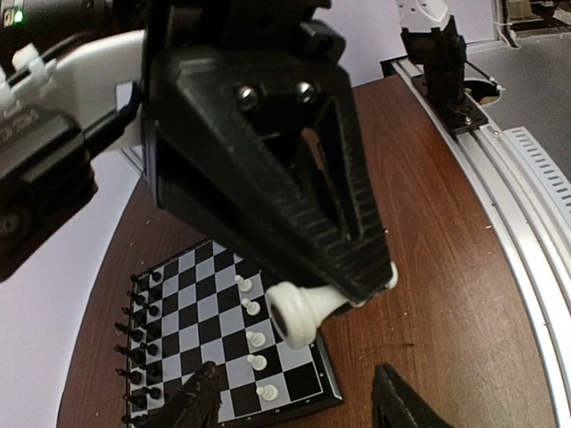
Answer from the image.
To center the gripper's aim on the black chessmen located at (134, 376), which vertical direction in the camera picture?
Answer:
Down.
From the jaws, how far left or right is the board located at (201, 323)?
Answer:
Left by 117 mm.
To grab the black chessmen located at (134, 376), do I steer left or right?
Answer:
Left.
The white pawn located at (252, 307): left or right of the hand?
Answer:
Left.
